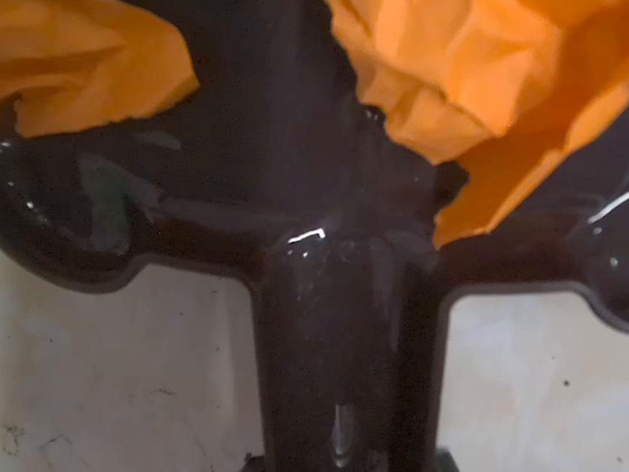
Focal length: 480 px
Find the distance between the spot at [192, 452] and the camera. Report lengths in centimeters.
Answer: Close to 12.3 cm.
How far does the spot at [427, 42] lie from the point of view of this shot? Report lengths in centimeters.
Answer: The spot at [427, 42] sits about 5.8 cm away.
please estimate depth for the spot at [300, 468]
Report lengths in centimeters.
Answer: That's 8.3 cm.
